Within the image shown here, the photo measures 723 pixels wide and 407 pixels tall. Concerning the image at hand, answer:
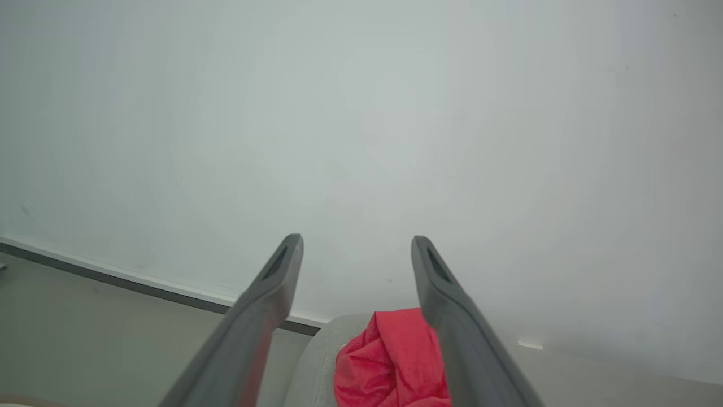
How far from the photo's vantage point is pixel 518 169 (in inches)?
21.07

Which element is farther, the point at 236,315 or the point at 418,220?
the point at 418,220

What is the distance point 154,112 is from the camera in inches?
23.64

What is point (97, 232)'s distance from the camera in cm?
76.1

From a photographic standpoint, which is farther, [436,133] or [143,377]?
[143,377]

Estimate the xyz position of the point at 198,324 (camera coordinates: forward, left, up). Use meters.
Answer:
(0.804, 0.472, -0.291)

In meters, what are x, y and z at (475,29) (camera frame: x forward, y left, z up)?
(0.456, -0.195, 0.329)

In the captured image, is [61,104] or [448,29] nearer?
[448,29]

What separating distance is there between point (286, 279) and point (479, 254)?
23.91 inches

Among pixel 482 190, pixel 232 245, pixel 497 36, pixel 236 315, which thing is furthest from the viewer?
pixel 232 245

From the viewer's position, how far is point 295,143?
58.3 cm

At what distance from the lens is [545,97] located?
1.572 feet

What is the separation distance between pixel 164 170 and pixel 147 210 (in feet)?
0.439

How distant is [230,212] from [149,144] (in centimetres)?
23.5

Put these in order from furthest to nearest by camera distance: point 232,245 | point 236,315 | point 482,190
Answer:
point 232,245, point 482,190, point 236,315

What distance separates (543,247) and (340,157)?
47.5 cm

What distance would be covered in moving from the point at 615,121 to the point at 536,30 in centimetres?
21.6

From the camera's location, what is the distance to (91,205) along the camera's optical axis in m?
0.727

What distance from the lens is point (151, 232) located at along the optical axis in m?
0.733

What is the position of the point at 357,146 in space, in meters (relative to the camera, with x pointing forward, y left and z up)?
(0.567, 0.005, 0.160)

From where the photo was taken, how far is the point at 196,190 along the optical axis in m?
0.662

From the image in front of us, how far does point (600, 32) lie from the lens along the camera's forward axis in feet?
1.402

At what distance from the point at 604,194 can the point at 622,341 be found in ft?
1.309
